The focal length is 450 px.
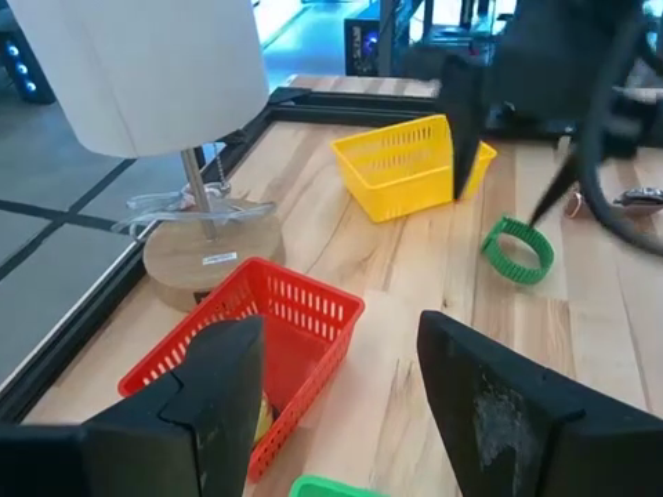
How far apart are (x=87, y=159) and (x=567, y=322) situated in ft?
8.828

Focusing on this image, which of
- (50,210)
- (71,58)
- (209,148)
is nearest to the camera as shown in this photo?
(71,58)

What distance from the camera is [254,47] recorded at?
318mm

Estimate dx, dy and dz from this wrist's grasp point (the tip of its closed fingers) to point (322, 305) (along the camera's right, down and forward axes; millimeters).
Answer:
(-11, 25, 246)

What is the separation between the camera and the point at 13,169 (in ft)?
7.995

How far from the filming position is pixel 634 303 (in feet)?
1.302

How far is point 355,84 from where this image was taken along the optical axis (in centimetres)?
78.8

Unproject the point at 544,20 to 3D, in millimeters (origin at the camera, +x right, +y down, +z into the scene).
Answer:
(108, -116, 232)

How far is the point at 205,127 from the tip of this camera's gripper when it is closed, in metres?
0.231

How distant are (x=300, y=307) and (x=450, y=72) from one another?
207 millimetres

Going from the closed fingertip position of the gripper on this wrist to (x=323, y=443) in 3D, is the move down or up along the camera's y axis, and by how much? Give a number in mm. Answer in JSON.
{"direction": "down", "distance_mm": 118}

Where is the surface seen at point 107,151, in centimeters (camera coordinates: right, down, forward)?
(-15.4, -6.7, 29.7)

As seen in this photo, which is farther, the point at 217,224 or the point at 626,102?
the point at 217,224

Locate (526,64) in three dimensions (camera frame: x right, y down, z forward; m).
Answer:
(0.092, -0.087, 0.217)

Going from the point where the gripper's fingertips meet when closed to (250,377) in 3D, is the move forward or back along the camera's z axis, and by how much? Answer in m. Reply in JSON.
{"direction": "back", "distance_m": 0.025}

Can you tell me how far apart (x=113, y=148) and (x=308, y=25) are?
13.125 feet

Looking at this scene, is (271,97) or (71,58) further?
(271,97)

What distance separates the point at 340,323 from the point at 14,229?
2.232 m

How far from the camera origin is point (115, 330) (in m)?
0.400

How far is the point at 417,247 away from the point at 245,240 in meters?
0.176

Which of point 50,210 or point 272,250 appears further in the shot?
point 50,210

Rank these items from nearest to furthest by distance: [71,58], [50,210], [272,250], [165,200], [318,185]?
[71,58] → [272,250] → [165,200] → [318,185] → [50,210]

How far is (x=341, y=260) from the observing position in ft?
1.503

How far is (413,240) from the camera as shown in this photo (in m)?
0.474

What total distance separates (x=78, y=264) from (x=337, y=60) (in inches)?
87.44

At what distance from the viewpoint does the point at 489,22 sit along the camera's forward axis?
9.658 feet

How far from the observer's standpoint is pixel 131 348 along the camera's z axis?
384 mm
